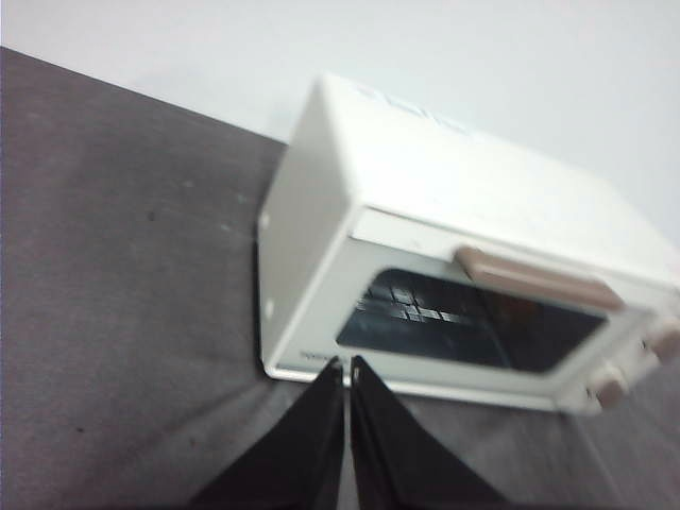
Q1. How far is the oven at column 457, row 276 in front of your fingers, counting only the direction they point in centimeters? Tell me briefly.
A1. Roughly 19 centimeters.

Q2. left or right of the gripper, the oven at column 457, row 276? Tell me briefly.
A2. Right.

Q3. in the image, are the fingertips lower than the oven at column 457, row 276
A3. Yes.

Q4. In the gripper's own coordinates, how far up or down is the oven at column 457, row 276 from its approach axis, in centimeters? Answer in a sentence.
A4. Move 6 centimeters down.

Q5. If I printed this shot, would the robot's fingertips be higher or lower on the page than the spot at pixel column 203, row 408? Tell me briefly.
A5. The robot's fingertips are higher in the shot.

